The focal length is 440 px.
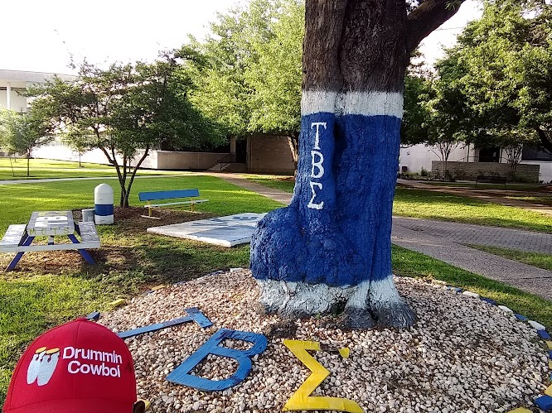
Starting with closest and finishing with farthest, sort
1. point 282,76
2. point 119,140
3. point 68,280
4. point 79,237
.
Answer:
point 68,280 → point 79,237 → point 119,140 → point 282,76

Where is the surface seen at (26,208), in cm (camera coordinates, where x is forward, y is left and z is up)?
(1126, 642, -6)

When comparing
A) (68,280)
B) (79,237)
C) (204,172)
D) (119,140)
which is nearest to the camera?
(68,280)

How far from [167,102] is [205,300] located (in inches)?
261

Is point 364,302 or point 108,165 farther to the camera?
point 108,165

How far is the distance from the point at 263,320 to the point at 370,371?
1.07 metres

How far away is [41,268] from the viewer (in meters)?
6.35

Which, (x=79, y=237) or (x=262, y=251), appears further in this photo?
(x=79, y=237)

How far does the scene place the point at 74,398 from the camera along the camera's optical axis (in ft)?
3.31

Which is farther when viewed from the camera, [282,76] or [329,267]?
[282,76]

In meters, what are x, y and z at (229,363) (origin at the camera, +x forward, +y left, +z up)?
(3.32, 0.35, -1.19)

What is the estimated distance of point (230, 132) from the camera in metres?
26.0

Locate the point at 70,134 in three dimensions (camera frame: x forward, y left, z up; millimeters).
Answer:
(9746, 4574, 1608)

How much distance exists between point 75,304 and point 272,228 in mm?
2532

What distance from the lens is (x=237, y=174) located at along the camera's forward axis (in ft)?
110

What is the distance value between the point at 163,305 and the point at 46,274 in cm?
248

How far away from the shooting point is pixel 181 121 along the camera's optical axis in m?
10.0

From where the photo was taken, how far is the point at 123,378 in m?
1.10

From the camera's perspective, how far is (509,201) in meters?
18.3

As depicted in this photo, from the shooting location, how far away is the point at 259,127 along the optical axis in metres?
24.0

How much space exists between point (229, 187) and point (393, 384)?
17304 millimetres

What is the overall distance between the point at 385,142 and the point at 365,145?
0.18 metres

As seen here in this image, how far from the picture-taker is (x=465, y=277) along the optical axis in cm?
642
